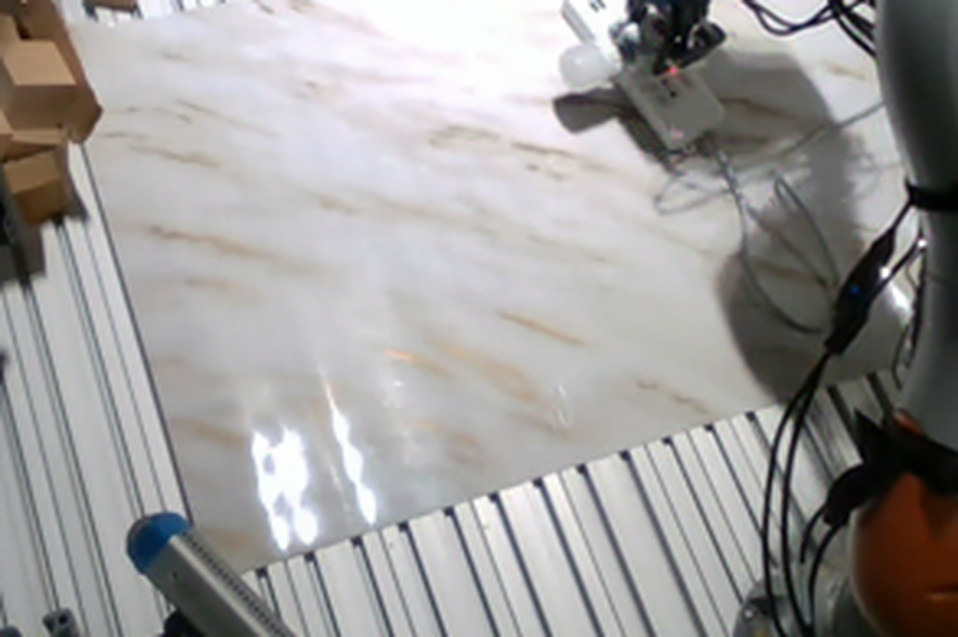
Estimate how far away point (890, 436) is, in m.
0.992
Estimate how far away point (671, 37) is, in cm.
148.2
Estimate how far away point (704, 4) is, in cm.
144.2
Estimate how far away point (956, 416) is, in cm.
95.1
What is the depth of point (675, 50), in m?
1.494
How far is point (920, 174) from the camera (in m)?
0.946
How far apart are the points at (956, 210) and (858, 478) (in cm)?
20.2
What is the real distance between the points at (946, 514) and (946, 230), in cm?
18.2
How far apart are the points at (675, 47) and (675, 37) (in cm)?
1.3
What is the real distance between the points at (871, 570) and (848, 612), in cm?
3.9
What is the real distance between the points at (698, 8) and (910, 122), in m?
0.542
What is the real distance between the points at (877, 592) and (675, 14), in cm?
67.0
